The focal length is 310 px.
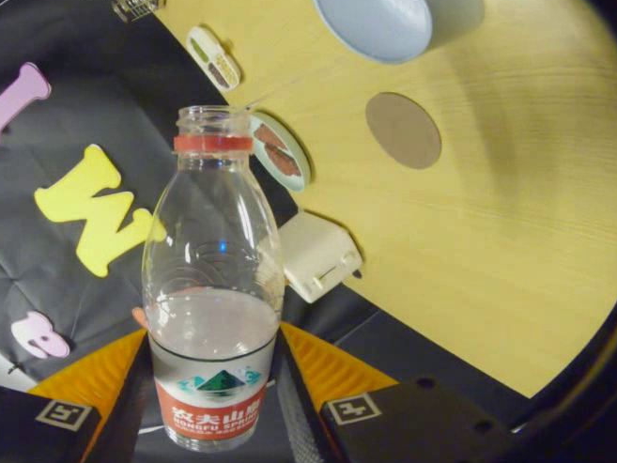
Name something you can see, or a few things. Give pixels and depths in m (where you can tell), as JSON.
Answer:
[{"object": "white box", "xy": [316, 254], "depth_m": 0.594}, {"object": "counter", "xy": [518, 253]}]

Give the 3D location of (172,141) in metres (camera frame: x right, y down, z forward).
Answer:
(-0.344, -0.272, 0.711)

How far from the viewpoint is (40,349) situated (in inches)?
30.09

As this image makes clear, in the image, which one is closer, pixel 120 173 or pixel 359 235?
pixel 359 235

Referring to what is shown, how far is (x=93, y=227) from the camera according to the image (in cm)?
70.9

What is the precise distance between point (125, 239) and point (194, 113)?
0.805 m

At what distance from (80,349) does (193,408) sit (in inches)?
43.49

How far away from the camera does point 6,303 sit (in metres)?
0.670

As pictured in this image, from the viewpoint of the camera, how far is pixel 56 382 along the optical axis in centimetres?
6.8

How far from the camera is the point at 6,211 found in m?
0.596

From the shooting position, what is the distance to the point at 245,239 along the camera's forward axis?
10.3cm

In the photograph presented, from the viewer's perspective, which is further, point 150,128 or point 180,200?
point 150,128

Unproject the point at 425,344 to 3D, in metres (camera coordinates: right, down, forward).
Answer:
(0.426, 0.424, 0.922)

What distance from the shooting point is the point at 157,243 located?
99 mm

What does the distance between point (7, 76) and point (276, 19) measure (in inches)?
34.21

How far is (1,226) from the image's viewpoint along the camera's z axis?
0.601 metres

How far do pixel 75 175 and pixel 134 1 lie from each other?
0.562m
